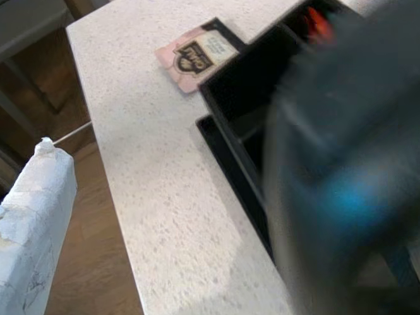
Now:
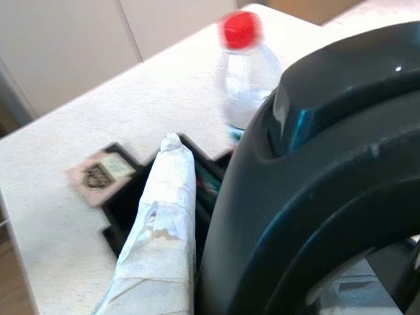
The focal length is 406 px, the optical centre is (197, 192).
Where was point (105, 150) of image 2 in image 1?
[202, 27]
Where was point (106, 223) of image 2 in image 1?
[202, 113]
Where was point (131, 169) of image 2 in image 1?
[233, 50]
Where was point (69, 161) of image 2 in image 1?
[158, 41]
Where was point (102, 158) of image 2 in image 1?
[199, 36]
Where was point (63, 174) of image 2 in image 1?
[151, 55]
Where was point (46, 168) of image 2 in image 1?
[131, 49]
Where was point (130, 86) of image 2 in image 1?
out of view
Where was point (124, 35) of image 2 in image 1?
out of view
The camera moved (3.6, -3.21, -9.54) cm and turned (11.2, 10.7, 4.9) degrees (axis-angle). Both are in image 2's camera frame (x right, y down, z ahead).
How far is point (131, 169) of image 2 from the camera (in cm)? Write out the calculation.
Same point in image 1: (233, 50)
Lens distortion: small
With the camera's turn undone = (233, 50) rotated by (-11.2, -10.7, -4.9) degrees = (148, 135)
Disparity in y = 135 - 169 = -34 px
Pixels from centre = 135 - 192 = -57 px
Depth = (focal length × move down - pixels from centre × move ahead) / disparity = (406 × (-3.21) - (-57) × (-9.54)) / (-34) = (-1303.26 - 543.78) / (-34) = -1847.04 / (-34) = 54.3 cm
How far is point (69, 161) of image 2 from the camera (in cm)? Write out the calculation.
Same point in image 1: (158, 41)
Lens distortion: small
With the camera's turn undone = (158, 41) rotated by (-11.2, -10.7, -4.9) degrees = (74, 129)
Disparity in y = 129 - 161 = -32 px
Pixels from centre = 129 - 192 = -63 px
Depth = (focal length × move down - pixels from centre × move ahead) / disparity = (406 × (-3.21) - (-63) × (-9.54)) / (-32) = (-1303.26 - 601.02) / (-32) = -1904.28 / (-32) = 59.5 cm
